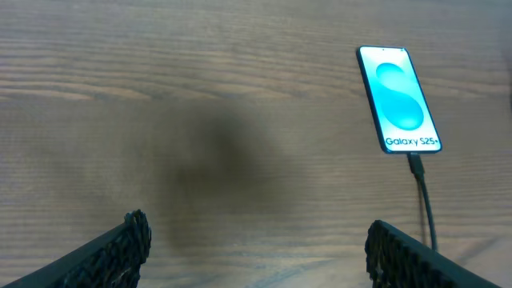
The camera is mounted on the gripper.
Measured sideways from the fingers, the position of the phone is 7 inches to the right.
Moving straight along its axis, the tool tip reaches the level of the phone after 9 inches.
